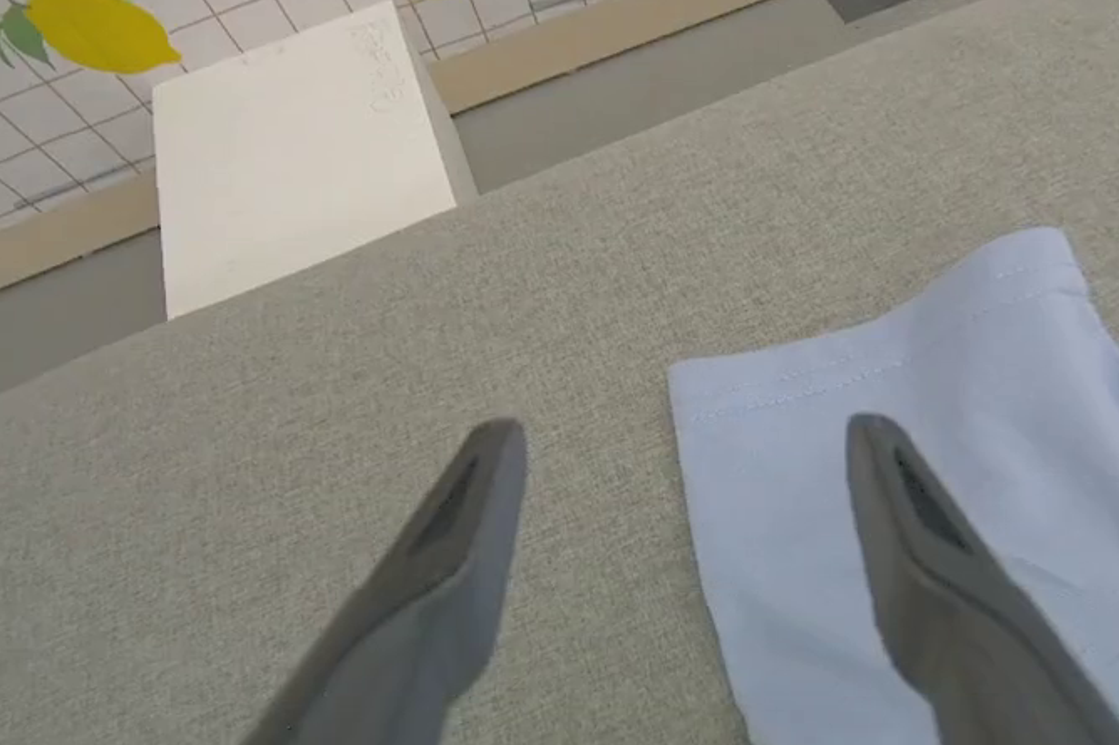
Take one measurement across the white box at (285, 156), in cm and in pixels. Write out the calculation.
Real span ≈ 22.1 cm
Endpoints: (159, 204), (437, 100)
Span in pixels = √((437 - 159)² + (204 - 100)²) = 297 px
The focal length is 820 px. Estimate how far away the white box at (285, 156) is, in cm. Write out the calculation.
Distance = focal length · real span / span in pixels = 820 · 22.1 / 297 = 61.0 cm
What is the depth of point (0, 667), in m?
0.223
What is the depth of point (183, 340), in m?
0.274
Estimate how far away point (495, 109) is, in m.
0.785
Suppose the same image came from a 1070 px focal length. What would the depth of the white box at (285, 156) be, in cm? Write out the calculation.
Distance = focal length · real span / span in pixels = 1070 · 22.1 / 297 = 79.6 cm
